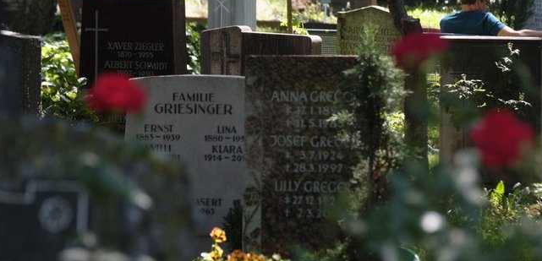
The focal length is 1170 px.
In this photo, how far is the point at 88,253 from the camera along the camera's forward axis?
103 inches

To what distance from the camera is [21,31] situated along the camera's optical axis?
15469mm

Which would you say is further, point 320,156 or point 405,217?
point 320,156

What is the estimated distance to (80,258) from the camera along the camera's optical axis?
8.40ft

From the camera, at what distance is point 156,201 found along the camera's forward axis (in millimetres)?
2739

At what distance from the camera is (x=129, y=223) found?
2.70 m

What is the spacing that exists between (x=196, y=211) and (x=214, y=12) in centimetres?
828

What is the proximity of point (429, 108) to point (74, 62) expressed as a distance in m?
7.45

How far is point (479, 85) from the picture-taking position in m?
7.81

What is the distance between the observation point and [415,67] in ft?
22.6

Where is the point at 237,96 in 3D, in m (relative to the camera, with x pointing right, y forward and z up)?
(-0.20, 6.80, 0.20)

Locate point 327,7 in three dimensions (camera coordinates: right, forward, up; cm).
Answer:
(89, 1825, 193)

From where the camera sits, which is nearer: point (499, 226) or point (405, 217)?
point (405, 217)

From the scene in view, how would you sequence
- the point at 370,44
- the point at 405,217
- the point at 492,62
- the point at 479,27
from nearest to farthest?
the point at 405,217 < the point at 370,44 < the point at 492,62 < the point at 479,27

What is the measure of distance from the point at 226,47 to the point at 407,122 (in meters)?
2.65

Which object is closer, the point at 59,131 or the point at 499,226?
the point at 59,131

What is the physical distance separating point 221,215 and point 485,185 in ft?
6.49

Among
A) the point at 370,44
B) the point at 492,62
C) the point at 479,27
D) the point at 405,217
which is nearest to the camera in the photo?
the point at 405,217

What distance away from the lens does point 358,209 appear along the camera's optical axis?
5812mm

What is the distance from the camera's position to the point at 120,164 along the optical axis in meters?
2.70

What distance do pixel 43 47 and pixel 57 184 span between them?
9.19 meters

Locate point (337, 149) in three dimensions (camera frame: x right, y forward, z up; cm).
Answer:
(34, 602, -10)

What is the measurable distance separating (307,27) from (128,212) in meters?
11.3
